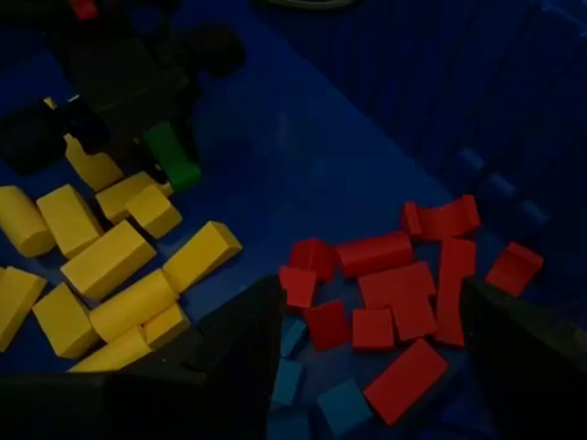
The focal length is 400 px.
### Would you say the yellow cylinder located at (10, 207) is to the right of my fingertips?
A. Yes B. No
B

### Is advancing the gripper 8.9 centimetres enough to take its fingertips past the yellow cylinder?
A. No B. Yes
A

